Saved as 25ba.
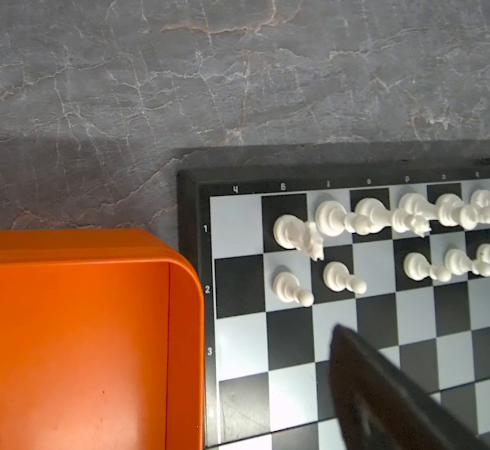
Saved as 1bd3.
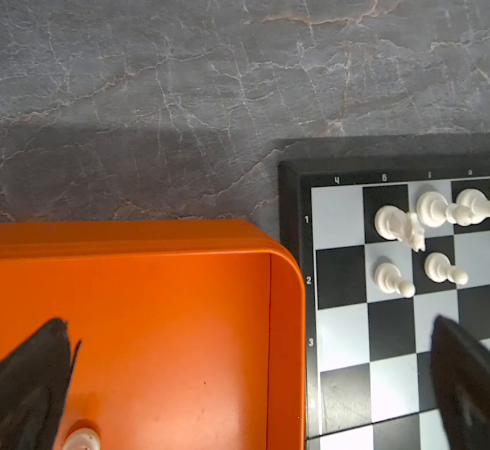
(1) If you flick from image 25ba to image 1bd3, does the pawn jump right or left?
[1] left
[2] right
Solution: [2]
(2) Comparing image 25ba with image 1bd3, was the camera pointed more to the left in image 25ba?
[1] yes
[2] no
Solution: [2]
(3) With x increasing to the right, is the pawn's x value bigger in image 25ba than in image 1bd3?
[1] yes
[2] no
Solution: [2]
